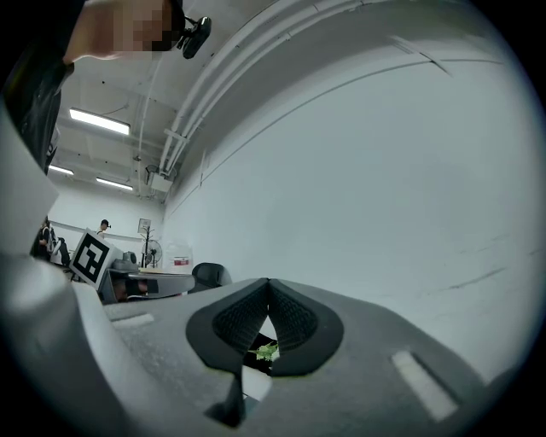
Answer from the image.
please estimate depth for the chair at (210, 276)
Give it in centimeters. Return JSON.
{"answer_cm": 89.5}
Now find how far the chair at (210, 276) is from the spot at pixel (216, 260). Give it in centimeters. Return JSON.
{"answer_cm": 14.8}
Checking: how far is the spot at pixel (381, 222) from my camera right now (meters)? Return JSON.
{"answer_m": 0.379}
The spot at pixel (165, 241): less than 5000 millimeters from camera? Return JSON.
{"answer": true}
